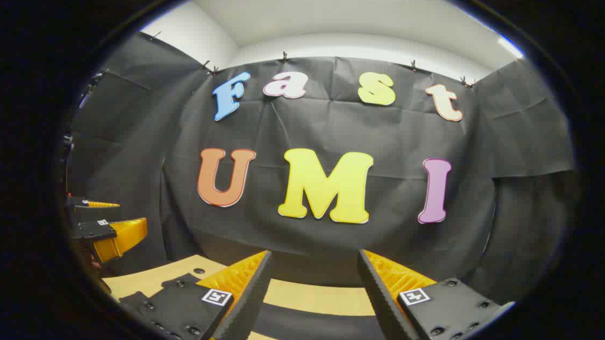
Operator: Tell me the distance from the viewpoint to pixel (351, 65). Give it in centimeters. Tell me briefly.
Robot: 82.0 cm.
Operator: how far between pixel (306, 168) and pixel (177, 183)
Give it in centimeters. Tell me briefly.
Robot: About 64.8 cm.
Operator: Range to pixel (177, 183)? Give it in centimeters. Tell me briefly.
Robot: 69.7 cm, roughly.
